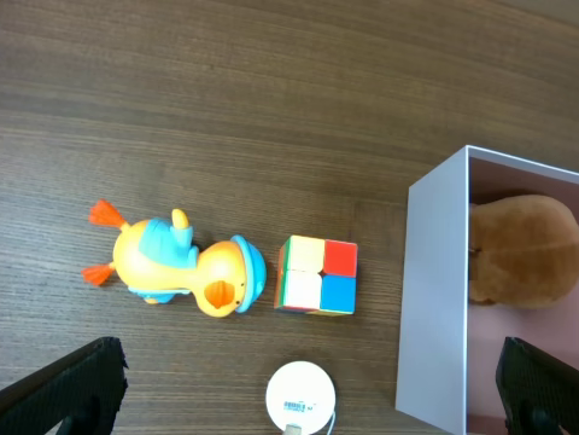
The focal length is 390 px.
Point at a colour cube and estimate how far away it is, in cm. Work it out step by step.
Pixel: (316, 265)
Edge pixels: (314, 312), (320, 239)
Apparent size = sqrt((320 - 314)**2 + (312 - 239)**2) = 73 px
Actual size ~ 5.1 cm
Distance from the camera = focal length * actual size / apparent size = 390 * 5.1 / 73 = 27.2 cm
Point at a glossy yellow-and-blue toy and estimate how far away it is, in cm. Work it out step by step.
Pixel: (163, 267)
Edge pixels: (115, 246), (264, 277)
Apparent size = sqrt((264 - 115)**2 + (277 - 246)**2) = 152 px
Actual size ~ 9.9 cm
Distance from the camera = focal length * actual size / apparent size = 390 * 9.9 / 152 = 25.4 cm
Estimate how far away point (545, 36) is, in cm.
46.8
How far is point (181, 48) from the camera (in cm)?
35.2
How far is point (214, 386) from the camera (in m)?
0.283
